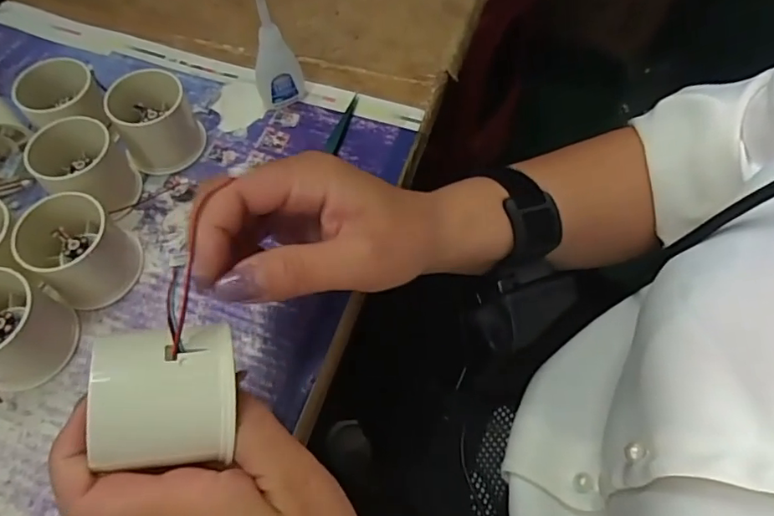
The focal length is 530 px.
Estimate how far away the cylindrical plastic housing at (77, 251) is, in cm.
31.8
